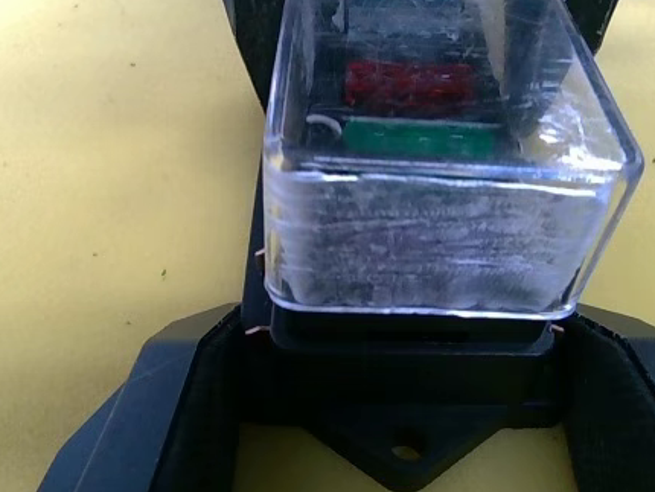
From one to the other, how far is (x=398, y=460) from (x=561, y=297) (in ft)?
0.100

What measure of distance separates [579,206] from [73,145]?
114mm

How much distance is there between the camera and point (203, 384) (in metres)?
0.070

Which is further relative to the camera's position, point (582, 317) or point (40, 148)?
point (40, 148)

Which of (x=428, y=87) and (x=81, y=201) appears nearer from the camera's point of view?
(x=428, y=87)

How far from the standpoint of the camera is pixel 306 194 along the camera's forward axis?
0.063 metres

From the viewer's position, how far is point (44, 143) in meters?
0.139

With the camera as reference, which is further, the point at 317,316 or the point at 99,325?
the point at 99,325

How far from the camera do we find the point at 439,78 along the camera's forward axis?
0.080 metres

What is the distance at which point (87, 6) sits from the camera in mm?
186

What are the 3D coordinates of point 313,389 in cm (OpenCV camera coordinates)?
(-0.2, 2.0, 8.2)

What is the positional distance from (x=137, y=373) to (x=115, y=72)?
114 mm

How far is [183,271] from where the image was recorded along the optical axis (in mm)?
113

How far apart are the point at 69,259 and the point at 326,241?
6.9 centimetres

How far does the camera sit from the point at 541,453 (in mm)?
89

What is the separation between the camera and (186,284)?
0.111m

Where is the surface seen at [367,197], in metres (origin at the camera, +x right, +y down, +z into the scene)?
(0.004, -0.005, 0.064)

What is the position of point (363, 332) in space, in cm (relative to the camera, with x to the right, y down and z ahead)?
(0.5, 1.1, 7.7)

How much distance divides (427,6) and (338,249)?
0.046 m

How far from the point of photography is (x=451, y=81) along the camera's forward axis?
79mm

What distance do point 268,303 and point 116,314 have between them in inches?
1.37
